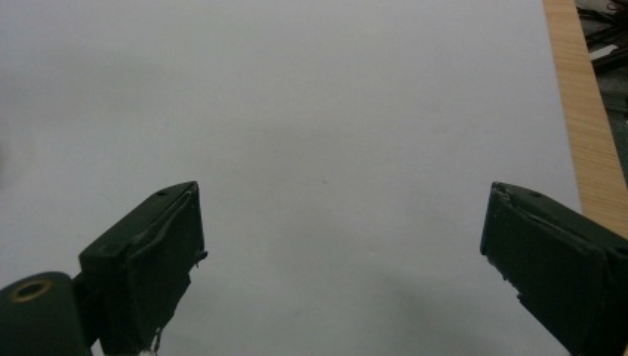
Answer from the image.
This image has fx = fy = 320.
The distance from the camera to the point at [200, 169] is 6.0 in.
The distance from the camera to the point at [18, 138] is 6.3 in.
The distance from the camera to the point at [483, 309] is 4.9 in.
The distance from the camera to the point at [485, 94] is 7.4 in.
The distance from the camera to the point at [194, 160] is 6.1 in.
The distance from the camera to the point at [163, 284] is 2.8 in.
